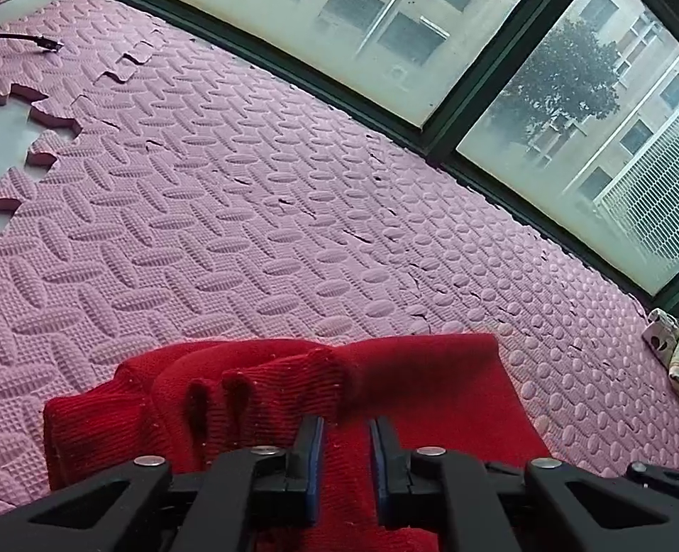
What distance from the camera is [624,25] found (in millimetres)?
628

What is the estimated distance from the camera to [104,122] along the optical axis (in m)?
0.353

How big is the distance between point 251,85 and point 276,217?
0.235 meters

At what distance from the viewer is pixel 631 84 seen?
2.243ft

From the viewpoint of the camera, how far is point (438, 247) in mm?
510

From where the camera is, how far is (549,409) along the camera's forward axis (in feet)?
1.324

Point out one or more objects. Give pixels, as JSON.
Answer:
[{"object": "sweater", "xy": [436, 391]}]

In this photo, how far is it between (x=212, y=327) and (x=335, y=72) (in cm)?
52.9

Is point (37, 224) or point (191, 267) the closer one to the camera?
point (37, 224)

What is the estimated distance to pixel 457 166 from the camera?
29.35 inches

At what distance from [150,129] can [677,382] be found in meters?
0.734

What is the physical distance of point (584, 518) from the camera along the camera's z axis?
0.070m

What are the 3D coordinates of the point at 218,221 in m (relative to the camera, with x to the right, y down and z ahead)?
(-0.079, -0.037, 0.342)

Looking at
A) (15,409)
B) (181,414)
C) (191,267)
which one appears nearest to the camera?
(181,414)

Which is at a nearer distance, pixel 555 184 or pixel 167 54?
pixel 167 54

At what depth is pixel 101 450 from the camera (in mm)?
135

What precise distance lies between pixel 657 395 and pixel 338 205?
0.490 meters

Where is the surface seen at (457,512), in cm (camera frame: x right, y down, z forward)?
(1.8, 3.7, 7.5)
